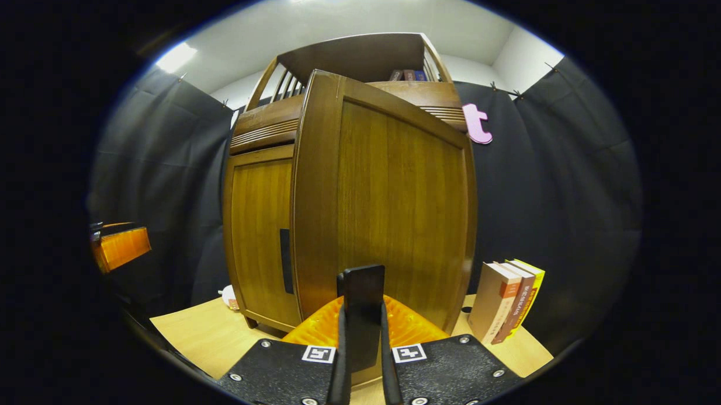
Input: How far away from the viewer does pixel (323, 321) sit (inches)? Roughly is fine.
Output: 4 in from the camera.
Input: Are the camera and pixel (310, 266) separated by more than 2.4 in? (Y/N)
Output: Y.
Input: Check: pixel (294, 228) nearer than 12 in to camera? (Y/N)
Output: Y.
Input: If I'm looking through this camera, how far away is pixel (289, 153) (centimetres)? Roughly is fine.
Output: Close to 39 cm.
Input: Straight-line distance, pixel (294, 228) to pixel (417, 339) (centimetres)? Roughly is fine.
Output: I'd say 13 cm.
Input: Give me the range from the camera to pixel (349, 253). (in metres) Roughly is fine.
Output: It's roughly 0.16 m from the lens.
